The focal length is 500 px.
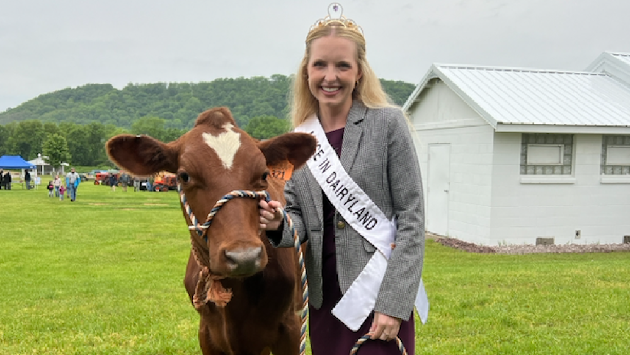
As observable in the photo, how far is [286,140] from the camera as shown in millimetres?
2756

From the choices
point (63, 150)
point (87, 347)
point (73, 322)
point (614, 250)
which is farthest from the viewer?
point (63, 150)

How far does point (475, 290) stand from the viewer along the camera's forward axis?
7.38 meters

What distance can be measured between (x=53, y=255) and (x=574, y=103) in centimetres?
1405

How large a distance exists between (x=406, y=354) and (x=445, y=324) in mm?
3587

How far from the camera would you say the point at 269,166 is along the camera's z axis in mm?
2852

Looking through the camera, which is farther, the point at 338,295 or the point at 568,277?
the point at 568,277

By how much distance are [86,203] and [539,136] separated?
22.6 metres

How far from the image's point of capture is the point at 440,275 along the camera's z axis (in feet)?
28.7

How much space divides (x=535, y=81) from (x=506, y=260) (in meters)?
7.13

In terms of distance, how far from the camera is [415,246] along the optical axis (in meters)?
2.35

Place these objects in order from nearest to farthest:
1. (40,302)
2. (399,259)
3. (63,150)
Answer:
1. (399,259)
2. (40,302)
3. (63,150)

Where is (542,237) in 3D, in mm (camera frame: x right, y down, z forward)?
(5848, 1537, 12875)

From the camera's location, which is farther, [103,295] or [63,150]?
[63,150]

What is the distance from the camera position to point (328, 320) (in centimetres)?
265

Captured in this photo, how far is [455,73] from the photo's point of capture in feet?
49.3

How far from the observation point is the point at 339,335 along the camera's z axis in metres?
2.58

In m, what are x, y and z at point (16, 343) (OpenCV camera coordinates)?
(-3.19, 1.77, 5.36)

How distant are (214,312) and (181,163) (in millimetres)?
1129

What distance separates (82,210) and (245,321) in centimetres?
2225

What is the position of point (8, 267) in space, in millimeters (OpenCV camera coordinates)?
(-6189, 1806, 10125)

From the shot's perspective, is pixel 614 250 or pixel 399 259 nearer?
pixel 399 259

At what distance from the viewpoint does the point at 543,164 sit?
42.7ft
